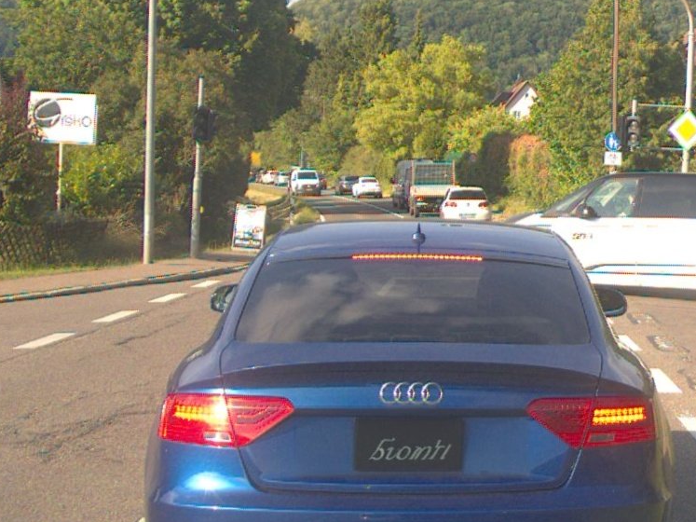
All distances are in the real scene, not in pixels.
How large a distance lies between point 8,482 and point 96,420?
218cm

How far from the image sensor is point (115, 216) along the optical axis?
3982cm

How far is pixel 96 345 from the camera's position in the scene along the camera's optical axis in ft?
53.0

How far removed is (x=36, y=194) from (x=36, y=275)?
5069 mm

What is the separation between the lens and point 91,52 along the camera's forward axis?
55.4 m

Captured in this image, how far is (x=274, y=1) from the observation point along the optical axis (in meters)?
72.8

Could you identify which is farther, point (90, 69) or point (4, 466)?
point (90, 69)

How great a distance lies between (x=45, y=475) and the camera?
858 cm

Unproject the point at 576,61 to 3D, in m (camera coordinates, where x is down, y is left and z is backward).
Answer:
(-6.89, -8.23, -53.77)

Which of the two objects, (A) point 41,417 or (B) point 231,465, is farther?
(A) point 41,417

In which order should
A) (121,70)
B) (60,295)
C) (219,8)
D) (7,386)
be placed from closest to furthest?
(7,386), (60,295), (121,70), (219,8)

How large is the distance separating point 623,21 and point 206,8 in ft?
77.4

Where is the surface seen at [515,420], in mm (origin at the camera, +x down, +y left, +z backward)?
(463, -511, -4581)

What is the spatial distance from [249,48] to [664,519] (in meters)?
66.5

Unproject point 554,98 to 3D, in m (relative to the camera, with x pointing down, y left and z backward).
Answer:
(-5.66, -7.55, -54.60)

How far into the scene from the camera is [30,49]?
185ft

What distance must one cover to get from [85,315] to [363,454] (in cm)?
1584

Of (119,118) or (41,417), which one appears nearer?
(41,417)

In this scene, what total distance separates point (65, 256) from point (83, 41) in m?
25.5

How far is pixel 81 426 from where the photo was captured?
1038cm

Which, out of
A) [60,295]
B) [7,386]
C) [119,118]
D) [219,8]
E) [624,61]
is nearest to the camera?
[7,386]

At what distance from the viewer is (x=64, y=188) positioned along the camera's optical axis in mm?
33552

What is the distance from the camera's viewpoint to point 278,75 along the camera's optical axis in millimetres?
72214
